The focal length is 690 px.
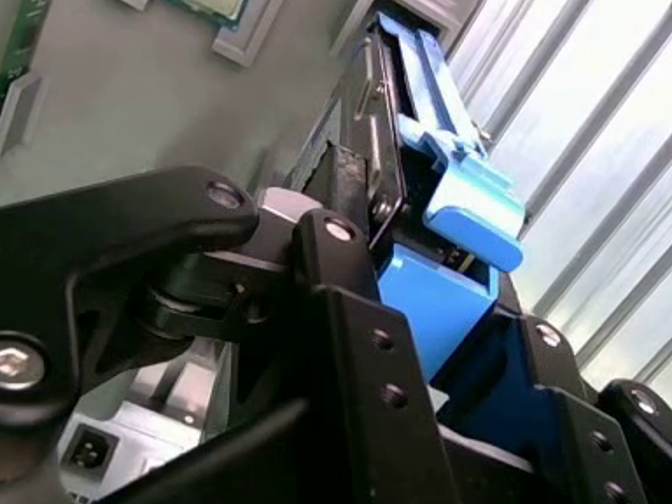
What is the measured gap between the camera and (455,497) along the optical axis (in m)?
0.071

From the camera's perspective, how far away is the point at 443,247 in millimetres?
137

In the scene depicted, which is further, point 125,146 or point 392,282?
point 125,146

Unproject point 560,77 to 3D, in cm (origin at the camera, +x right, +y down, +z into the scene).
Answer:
(10.1, -7.8, 31.0)

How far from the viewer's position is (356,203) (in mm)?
137

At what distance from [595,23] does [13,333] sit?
0.291 meters

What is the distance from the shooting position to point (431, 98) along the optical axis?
0.193 m

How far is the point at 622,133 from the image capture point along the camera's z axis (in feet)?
1.056

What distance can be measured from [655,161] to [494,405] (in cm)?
25.6

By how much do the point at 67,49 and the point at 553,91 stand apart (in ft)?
0.707

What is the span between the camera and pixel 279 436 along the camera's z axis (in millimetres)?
78

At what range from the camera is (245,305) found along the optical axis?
11.0cm

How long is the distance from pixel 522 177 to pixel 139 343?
0.259 metres

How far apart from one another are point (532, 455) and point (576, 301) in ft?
0.947

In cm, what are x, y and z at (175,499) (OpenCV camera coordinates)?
(-1.5, 2.3, 6.5)

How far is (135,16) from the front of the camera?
11.57 inches

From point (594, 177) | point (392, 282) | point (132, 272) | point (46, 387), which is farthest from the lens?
point (594, 177)

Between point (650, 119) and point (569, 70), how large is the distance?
0.047m

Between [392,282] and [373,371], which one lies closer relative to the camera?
[373,371]

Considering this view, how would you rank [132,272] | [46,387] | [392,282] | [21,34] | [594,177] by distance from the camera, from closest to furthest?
[46,387] → [132,272] → [392,282] → [21,34] → [594,177]

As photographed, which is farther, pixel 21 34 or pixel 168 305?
pixel 21 34

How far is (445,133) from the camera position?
0.161m

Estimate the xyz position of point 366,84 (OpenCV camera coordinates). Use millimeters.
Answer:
(9, -48, 199)
